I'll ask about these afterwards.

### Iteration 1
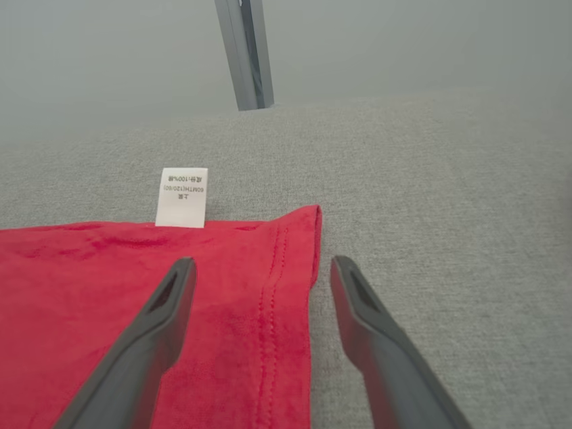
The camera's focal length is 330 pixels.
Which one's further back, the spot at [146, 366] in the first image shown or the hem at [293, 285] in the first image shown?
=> The hem at [293, 285] in the first image shown is farther.
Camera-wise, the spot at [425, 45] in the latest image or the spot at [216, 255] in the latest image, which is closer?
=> The spot at [216, 255] in the latest image is closer to the camera.

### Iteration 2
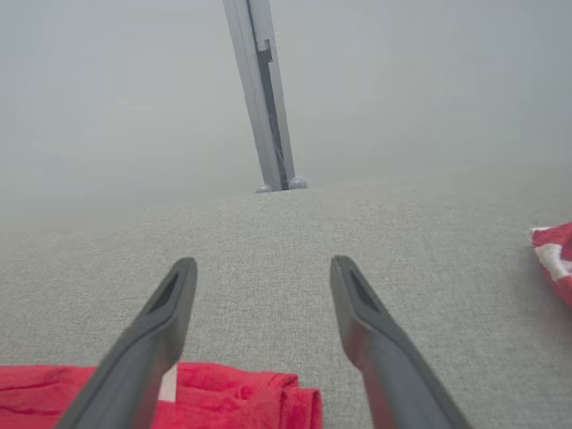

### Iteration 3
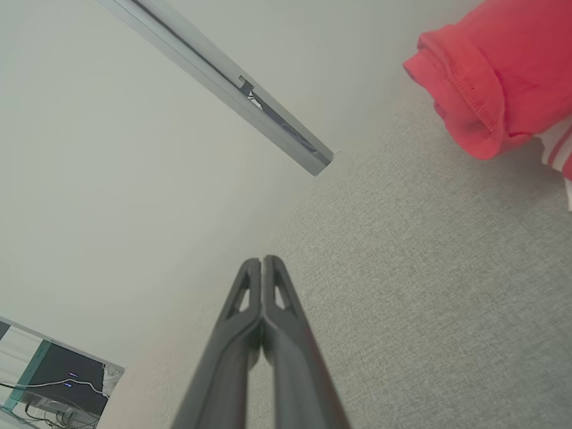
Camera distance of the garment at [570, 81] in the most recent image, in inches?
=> It's 6.4 inches away.
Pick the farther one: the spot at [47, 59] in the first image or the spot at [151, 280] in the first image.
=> The spot at [47, 59] in the first image is further.
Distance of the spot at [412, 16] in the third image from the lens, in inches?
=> Maybe 25.2 inches.
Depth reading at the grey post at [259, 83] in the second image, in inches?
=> Roughly 24.8 inches.
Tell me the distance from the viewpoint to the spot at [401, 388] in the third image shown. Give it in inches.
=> Approximately 7.4 inches.
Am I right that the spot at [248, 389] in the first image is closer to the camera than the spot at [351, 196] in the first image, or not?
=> yes
